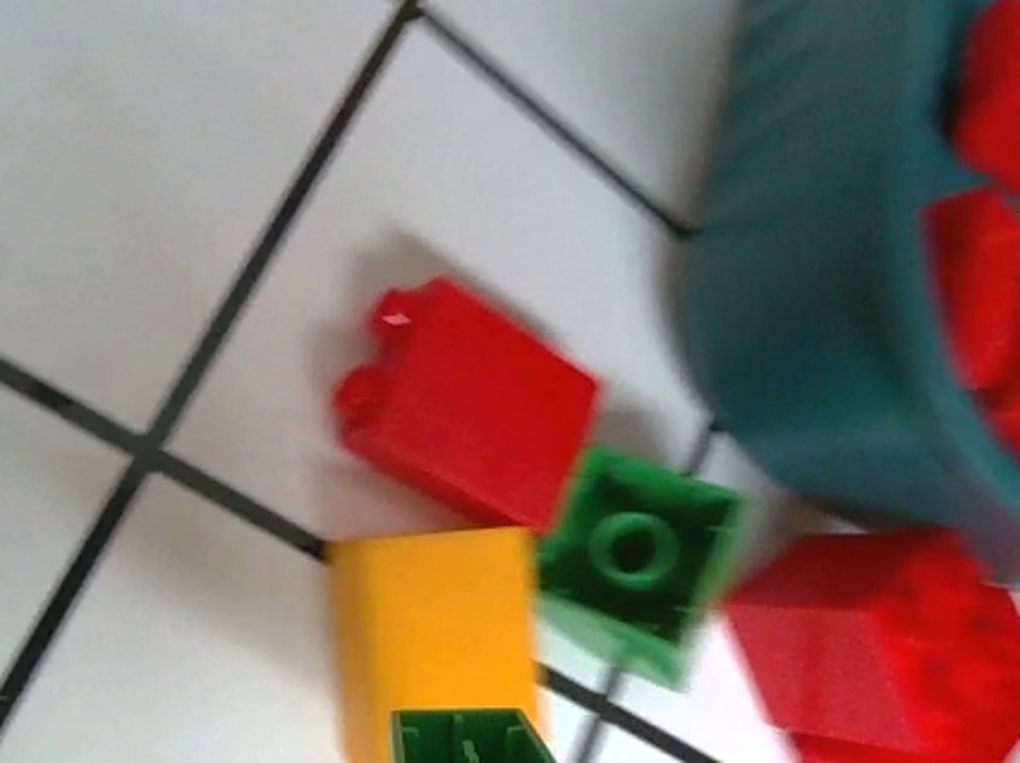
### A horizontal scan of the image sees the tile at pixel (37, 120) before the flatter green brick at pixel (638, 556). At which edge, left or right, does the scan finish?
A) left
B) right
B) right

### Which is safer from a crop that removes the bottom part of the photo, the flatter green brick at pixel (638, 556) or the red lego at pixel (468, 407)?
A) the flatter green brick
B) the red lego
B) the red lego

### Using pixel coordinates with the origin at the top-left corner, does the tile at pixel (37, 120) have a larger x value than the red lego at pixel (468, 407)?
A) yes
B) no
B) no

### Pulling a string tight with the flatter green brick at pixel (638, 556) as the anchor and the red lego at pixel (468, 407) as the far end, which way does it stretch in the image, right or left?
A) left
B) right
A) left

